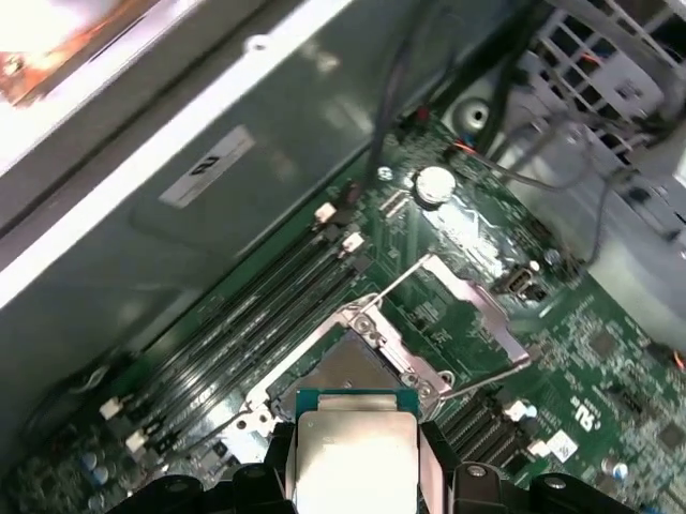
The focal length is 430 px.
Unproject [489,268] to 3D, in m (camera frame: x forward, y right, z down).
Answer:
(0.229, 0.079, 0.003)

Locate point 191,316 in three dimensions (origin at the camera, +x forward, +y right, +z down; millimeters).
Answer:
(225, -81, 29)

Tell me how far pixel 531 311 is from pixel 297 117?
0.163 m

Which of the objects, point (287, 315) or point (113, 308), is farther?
point (287, 315)

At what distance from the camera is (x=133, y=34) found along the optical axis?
0.853 ft

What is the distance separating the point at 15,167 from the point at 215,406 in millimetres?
170

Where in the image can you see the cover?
[491, 311]

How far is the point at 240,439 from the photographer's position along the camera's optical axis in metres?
0.220

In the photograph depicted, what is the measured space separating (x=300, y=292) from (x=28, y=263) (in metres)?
0.149

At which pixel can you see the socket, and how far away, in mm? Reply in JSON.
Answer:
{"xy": [359, 369], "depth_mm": 221}

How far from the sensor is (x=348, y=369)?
22.1 centimetres

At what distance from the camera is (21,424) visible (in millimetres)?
182

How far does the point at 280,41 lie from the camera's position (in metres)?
0.082

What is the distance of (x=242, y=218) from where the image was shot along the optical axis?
0.182 m

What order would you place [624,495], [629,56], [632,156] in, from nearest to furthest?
[629,56] → [632,156] → [624,495]

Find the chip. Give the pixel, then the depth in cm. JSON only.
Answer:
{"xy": [353, 460], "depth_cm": 14.4}

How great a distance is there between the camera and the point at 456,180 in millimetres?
233

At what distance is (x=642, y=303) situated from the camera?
0.240 metres

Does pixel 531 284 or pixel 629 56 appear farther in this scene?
pixel 531 284

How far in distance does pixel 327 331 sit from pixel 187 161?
13.4 cm

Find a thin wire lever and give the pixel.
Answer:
(398, 282)
